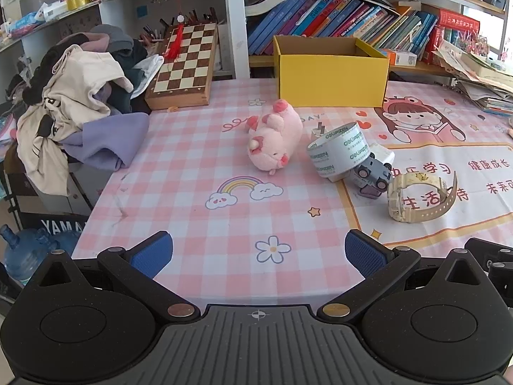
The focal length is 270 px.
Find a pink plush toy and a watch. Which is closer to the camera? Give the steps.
Pink plush toy: at (273, 135), depth ≈ 36.8 cm
Watch: at (402, 214), depth ≈ 30.2 cm
Compare the depths: 30.2 < 36.8
Closer: watch
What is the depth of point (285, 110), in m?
0.378
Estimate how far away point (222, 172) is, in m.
0.403
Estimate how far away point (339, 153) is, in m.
0.324
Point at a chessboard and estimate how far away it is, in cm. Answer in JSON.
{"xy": [181, 84], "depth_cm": 56.2}
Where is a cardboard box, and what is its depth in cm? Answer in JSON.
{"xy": [317, 71], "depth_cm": 50.3}
